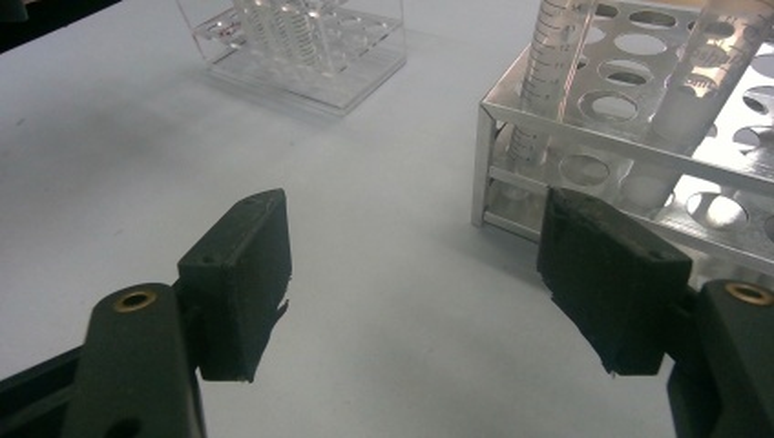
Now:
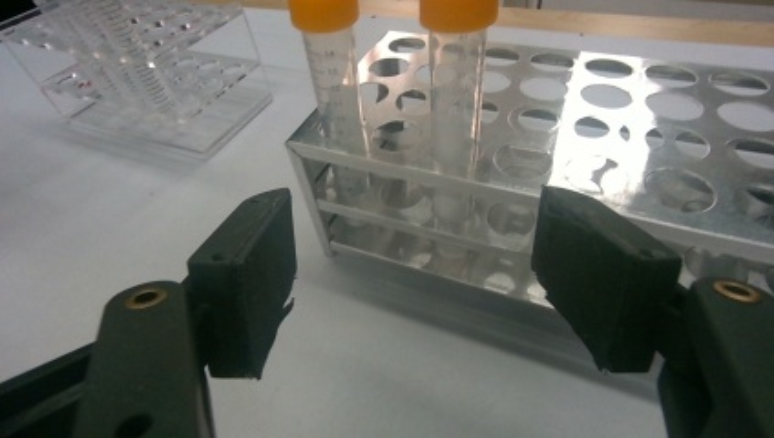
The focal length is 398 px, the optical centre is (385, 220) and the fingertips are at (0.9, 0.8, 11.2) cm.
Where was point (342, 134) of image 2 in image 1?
[547, 98]
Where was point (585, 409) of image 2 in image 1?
out of view
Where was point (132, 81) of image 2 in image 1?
[284, 30]
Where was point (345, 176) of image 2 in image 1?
[530, 144]
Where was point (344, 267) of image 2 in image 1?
[493, 239]
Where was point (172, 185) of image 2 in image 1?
[311, 137]
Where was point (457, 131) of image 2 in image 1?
[699, 106]
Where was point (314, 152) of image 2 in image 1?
[511, 115]
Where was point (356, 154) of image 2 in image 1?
[558, 120]
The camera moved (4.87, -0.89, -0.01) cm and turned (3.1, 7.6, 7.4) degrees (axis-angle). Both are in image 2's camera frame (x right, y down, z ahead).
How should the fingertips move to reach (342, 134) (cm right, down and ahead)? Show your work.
Same point in image 1: (547, 98)
Lens distortion: small
Without the rotation = (547, 98) rotated by (-3.1, -7.6, -7.4) degrees = (472, 110)
Disparity in x = 472 - 342 = 130 px
Pixels from centre = 472 - 385 = 87 px
Depth = (focal length × move right - pixels from centre × move ahead) / disparity = (398 × 4.87 - 87 × (-0.01)) / 130 = (1938.26 - (-0.87)) / 130 = 1939.13 / 130 = 14.9 cm
Right of the camera = (x - centre x) × depth / focal length = (342 - 385) × 14.9 / 398 = -1.6 cm
Down from the camera = (y - centre y) × depth / focal length = (134 - 220) × 14.9 / 398 = -3.2 cm
From the fingertips = (right, down, depth) - fingertips = (-1.6, -3.2, 14.9) - (0.9, 0.8, 11.2) = (-2.5, -4.0, 3.7) cm
If I closed now, would that point be between the fingertips? no
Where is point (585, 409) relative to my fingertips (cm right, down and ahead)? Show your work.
Same point in image 1: out of view, so can't triangulate
Depth by eye ≈ 14.7 cm
Right of the camera ≈ 7.5 cm
Down from the camera ≈ 7.1 cm
From the fingertips = (right, down, depth) - fingertips = (7.5, 7.1, 14.7) - (0.9, 0.8, 11.2) = (6.6, 6.3, 3.5) cm
If I closed now, would that point be between the fingertips? no
